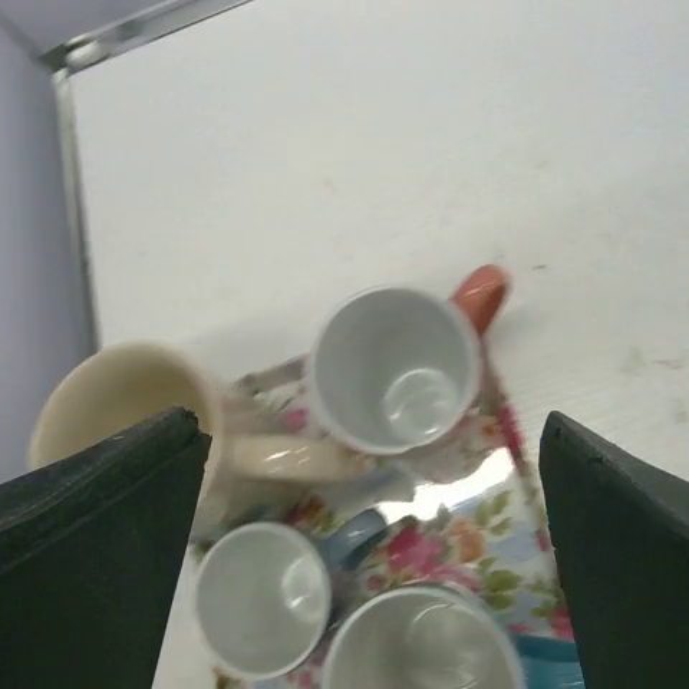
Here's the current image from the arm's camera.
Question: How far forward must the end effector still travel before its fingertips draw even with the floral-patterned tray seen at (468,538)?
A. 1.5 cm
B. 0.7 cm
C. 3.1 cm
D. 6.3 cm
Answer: D

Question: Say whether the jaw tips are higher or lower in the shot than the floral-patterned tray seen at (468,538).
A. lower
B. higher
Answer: B

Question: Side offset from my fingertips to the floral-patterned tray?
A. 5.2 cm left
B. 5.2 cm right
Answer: B

